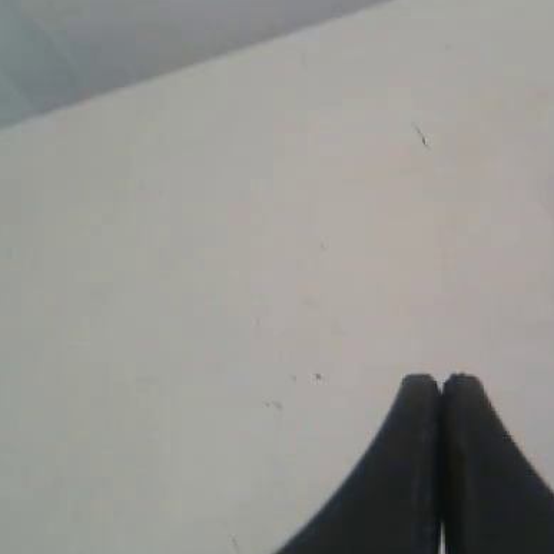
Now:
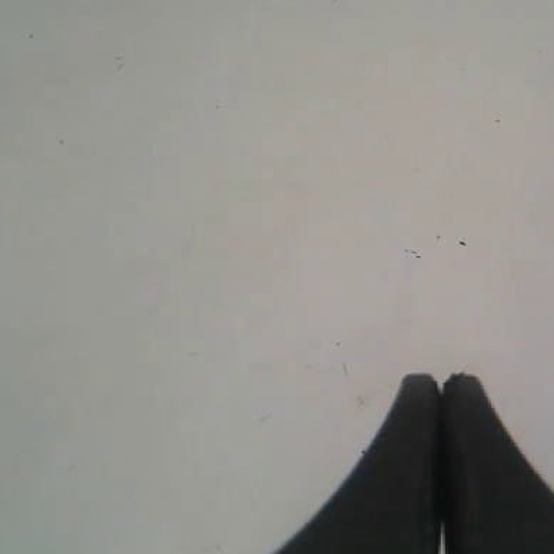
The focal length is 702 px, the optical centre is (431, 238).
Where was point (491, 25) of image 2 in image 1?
[296, 157]
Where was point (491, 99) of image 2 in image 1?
[313, 228]
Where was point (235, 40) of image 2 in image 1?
[60, 258]
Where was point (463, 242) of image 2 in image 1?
[321, 376]
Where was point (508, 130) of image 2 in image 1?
[336, 252]
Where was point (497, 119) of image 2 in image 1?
[323, 245]
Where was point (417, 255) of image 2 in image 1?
[283, 405]
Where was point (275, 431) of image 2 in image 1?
out of view
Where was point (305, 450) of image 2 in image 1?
out of view
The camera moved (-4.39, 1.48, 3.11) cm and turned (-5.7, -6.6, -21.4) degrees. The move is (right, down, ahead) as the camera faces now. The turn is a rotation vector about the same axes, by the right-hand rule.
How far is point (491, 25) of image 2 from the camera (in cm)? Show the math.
In image 1: (296, 157)
Lens distortion: small
With the camera's turn undone = (296, 157) rotated by (5.7, 6.6, 21.4) degrees = (427, 59)
Shift in x = 427 - 491 = -64 px
Pixels from centre = 427 - 431 = -4 px
Depth = (focal length * move right - pixels from centre * move ahead) / shift = (702 * (-4.39) - (-4) * 3.11) / (-64) = (-3081.78 - (-12.44)) / (-64) = -3069.34 / (-64) = 48.0 cm
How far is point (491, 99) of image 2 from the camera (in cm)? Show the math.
In image 1: (313, 228)
Lens distortion: small
With the camera's turn undone = (313, 228) rotated by (5.7, 6.6, 21.4) degrees = (417, 132)
Shift in x = 417 - 491 = -74 px
Pixels from centre = 417 - 431 = -14 px
Depth = (focal length * move right - pixels from centre * move ahead) / shift = (702 * (-4.39) - (-14) * 3.11) / (-74) = (-3081.78 - (-43.54)) / (-74) = -3038.24 / (-74) = 41.1 cm
